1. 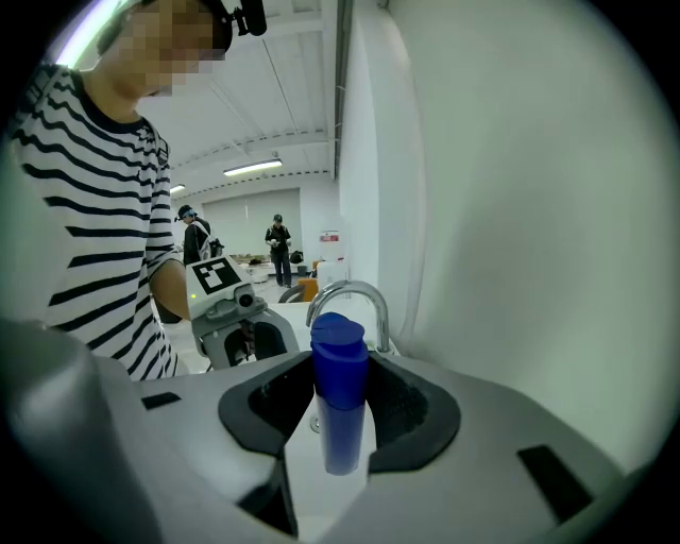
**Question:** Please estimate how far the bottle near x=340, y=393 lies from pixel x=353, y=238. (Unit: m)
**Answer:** 1.17

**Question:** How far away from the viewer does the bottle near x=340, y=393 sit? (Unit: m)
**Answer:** 0.09

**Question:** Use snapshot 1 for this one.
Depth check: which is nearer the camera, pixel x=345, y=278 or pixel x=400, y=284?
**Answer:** pixel x=400, y=284

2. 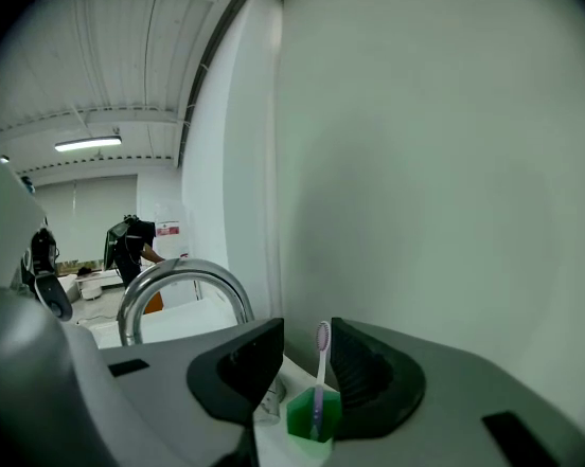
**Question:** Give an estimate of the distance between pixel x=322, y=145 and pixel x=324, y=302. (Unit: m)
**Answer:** 0.38

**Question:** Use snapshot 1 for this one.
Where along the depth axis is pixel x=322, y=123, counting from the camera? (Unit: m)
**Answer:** 1.95

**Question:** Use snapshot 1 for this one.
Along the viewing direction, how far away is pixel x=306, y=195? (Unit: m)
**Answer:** 4.11

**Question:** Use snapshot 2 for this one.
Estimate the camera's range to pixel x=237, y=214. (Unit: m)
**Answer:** 0.43

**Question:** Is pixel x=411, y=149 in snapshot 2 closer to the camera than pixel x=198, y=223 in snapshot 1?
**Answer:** yes

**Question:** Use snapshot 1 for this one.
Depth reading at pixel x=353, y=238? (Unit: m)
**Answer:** 1.20

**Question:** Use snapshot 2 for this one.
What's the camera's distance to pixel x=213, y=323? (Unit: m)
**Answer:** 0.44

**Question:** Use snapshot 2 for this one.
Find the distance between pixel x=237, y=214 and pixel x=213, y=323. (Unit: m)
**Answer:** 0.34

